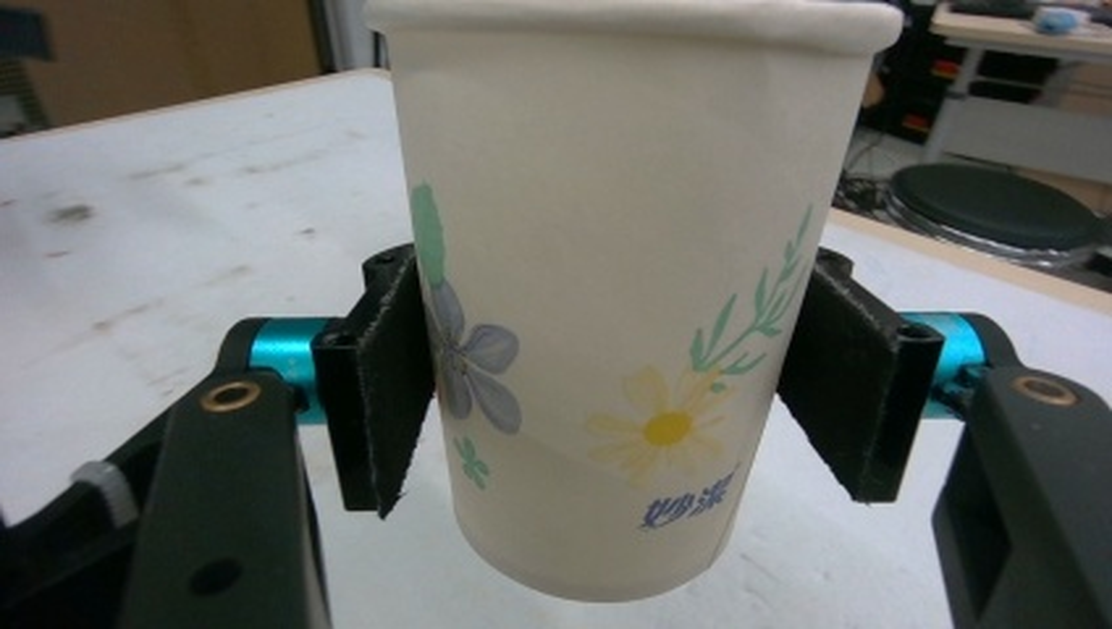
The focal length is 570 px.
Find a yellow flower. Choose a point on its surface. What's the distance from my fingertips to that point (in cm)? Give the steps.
Where the fingertips would meet: pixel (600, 347), depth ~ 11.2 cm
Yellow flower: pixel (662, 438), depth ~ 6.9 cm
Forward = object depth - fingertip depth = 6.9 - 11.2 = -4.3 cm
Right of the fingertips ~ 0.4 cm
Down from the fingertips ~ 0.9 cm
Distance = sqrt(forward**2 + right**2 + down**2) = sqrt((-4.3)**2 + 0.4**2 + 0.9**2) = 4.4 cm
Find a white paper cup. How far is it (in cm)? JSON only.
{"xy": [628, 127], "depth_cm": 5.3}
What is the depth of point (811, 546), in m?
0.19
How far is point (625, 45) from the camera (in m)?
0.05
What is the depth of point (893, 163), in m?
2.15
